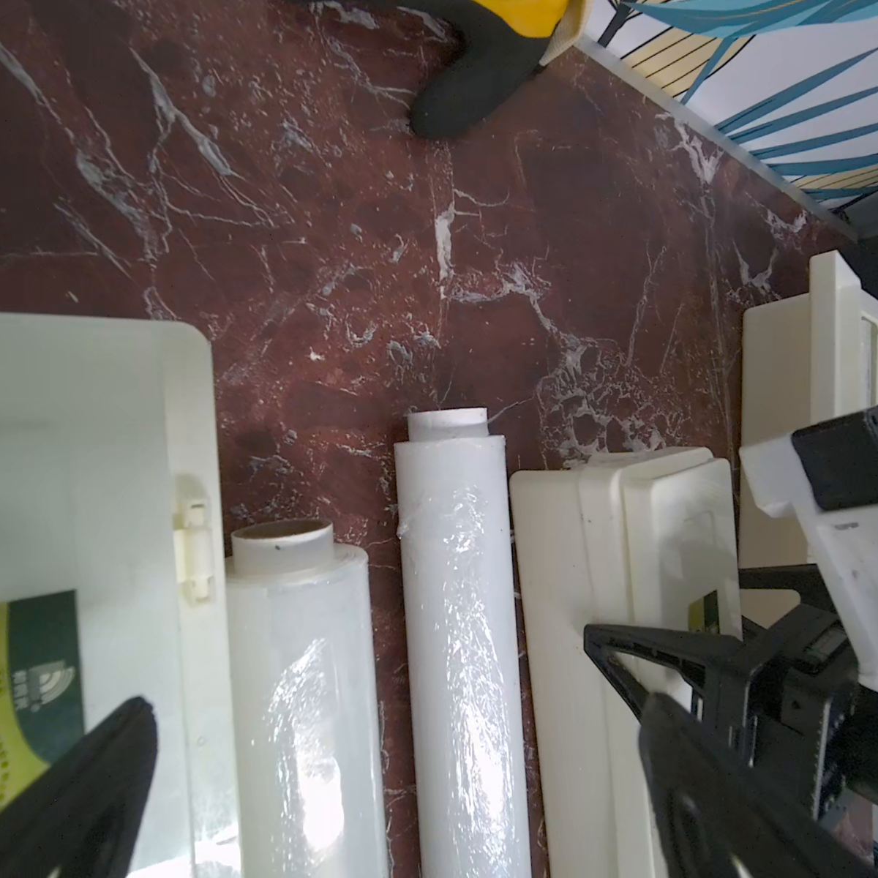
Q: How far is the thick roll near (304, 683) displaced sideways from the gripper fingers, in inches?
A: Should be 1.3 inches left.
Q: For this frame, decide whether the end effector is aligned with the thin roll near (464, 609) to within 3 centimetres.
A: No.
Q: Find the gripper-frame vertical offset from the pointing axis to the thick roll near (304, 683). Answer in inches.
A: Go 2.4 inches down.
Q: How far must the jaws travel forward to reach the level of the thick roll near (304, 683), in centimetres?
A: Looks like 5.5 centimetres.
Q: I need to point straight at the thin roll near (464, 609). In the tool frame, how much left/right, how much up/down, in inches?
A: Move 1.2 inches right and 2.9 inches down.
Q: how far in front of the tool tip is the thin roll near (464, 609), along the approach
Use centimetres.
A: That'd be 10.1 centimetres.
